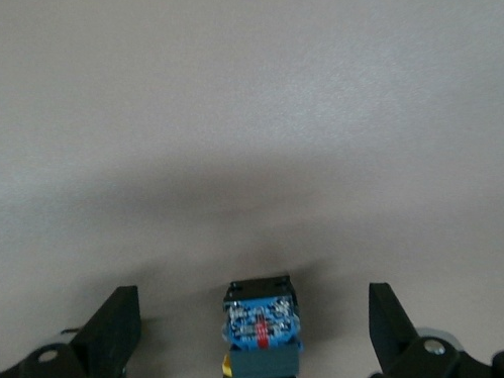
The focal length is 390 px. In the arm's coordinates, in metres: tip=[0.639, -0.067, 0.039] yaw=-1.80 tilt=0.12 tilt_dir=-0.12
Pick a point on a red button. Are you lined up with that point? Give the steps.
Red button: at (261, 328)
Where the gripper would land: (260, 261)
Gap right in the image: about 0.001 m
Gap up in the image: about -0.022 m
Image right, in the arm's axes = (cos(yaw), sin(yaw)) = (cos(-1.80), sin(-1.80)) = (-0.227, -0.974)
Image up, in the arm's axes = (-sin(yaw), cos(yaw)) = (0.974, -0.227)
Move = gap right * image right + gap up * image up = 0.001 * (-0.227, -0.974) + (-0.022) * (0.974, -0.227) = (-0.022, 0.004) m
Goal = tip + move = (0.639, -0.067) + (-0.022, 0.004) = (0.617, -0.063) m
Distance to move = sqrt((-0.022)^2 + 0.004^2) = 0.022 m
Lined up (within 0.02 m)? 0.022 >= 0.02, so no
